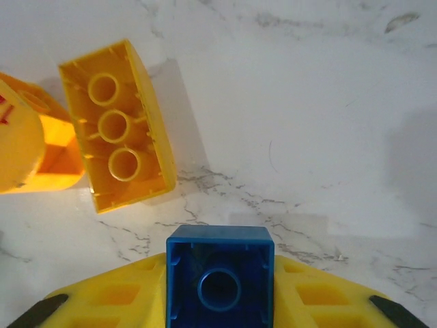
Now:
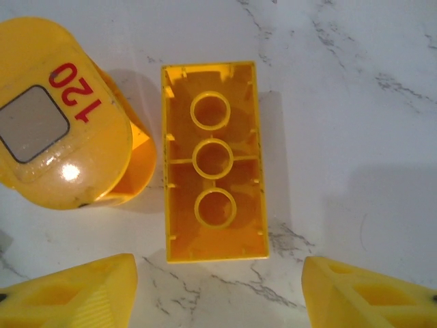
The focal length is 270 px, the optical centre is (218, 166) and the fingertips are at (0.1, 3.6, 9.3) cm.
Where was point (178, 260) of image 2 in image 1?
[104, 210]
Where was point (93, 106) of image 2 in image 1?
[9, 111]
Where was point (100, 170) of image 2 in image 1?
[25, 157]
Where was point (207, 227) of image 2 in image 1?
[122, 180]
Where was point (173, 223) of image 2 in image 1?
[95, 184]
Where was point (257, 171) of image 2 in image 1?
[148, 126]
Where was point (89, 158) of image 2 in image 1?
[15, 151]
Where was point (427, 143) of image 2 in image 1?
[313, 64]
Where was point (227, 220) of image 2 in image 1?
[136, 171]
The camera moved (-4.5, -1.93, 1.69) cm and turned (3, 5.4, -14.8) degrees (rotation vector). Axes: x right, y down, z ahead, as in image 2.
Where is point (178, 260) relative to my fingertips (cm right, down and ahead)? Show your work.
Same point in image 1: (104, 210)
Lens distortion: small
Without the rotation = (104, 210) rotated by (-3, -5.4, 14.8) degrees = (62, 191)
Shift in x = 62 - 178 = -116 px
Pixels from centre = 62 - 218 = -156 px
Depth = (focal length * move right - pixels from centre * move ahead) / shift = (270 * (-4.5) - (-156) * 1.69) / (-116) = (-1215 - (-263.64)) / (-116) = -951.36 / (-116) = 8.2 cm
Right of the camera = (x - centre x) * depth / focal length = (178 - 218) * 8.2 / 270 = -1.2 cm
Down from the camera = (y - centre y) * depth / focal length = (260 - 166) * 8.2 / 270 = 2.9 cm
From the fingertips = (right, down, depth) - fingertips = (-1.2, 2.9, 8.2) - (0.1, 3.6, 9.3) = (-1.3, -0.7, -1.1) cm
Between the fingers? maybe
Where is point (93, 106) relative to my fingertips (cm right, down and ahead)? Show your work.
Same point in image 1: (9, 111)
Lens distortion: small
Without the rotation = (9, 111) rotated by (-3, -5.4, 14.8) degrees = (-10, 64)
Shift in x = -10 - 93 = -103 px
Pixels from centre = -10 - 218 = -228 px
Depth = (focal length * move right - pixels from centre * move ahead) / shift = (270 * (-4.5) - (-228) * 1.69) / (-103) = (-1215 - (-385.32)) / (-103) = -829.68 / (-103) = 8.1 cm
Right of the camera = (x - centre x) * depth / focal length = (93 - 218) * 8.1 / 270 = -3.8 cm
Down from the camera = (y - centre y) * depth / focal length = (106 - 166) * 8.1 / 270 = -1.8 cm
From the fingertips = (right, down, depth) - fingertips = (-3.8, -1.8, 8.1) - (0.1, 3.6, 9.3) = (-3.9, -5.4, -1.2) cm
Between the fingers? no
